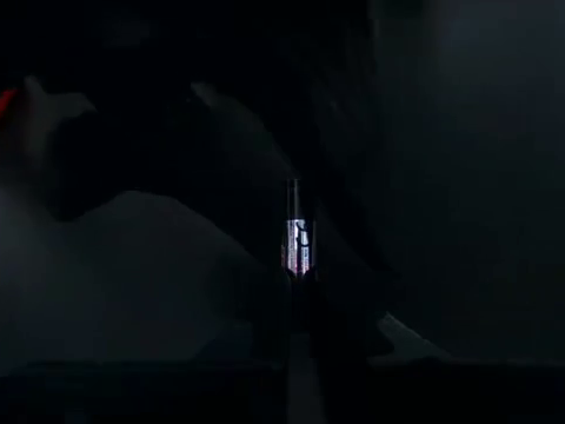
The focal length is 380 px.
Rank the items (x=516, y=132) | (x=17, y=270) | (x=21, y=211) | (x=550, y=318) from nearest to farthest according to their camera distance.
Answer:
(x=550, y=318) < (x=516, y=132) < (x=17, y=270) < (x=21, y=211)

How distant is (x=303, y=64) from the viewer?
9.3 cm

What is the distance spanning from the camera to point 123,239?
0.808 feet

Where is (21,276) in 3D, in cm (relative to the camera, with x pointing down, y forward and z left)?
(4.5, 25.4, 18.3)

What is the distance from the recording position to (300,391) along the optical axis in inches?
6.71

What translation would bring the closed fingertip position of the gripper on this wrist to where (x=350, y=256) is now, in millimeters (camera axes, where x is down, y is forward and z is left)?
(3, 89, -31)

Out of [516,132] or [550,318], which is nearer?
[550,318]

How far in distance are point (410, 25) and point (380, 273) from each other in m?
0.188

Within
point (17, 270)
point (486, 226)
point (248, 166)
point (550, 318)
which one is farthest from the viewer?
point (17, 270)

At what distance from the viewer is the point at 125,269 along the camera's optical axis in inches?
9.16

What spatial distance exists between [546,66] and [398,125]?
0.283ft

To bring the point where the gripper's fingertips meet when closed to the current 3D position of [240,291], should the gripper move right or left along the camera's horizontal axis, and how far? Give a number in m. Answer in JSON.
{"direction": "left", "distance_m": 0.026}

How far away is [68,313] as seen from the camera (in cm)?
22.7

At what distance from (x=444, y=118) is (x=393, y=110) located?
0.030 metres

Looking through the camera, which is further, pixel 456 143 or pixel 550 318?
pixel 456 143

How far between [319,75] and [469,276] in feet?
0.414

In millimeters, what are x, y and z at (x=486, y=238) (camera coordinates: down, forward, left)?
(12, 185, -95)

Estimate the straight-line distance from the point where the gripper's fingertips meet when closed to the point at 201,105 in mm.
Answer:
68

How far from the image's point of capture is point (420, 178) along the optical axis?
0.211 metres

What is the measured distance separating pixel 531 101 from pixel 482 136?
3.4 cm

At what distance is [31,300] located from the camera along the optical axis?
0.788ft

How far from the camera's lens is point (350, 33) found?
0.348ft

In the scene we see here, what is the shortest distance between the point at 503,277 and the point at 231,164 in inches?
5.15

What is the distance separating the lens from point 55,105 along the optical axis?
0.356m

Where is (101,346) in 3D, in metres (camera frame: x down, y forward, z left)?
(0.076, 0.209, 0.102)

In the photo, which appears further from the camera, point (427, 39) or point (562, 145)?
point (427, 39)

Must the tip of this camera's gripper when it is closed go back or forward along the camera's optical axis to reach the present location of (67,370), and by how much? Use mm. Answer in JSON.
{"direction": "back", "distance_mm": 76}
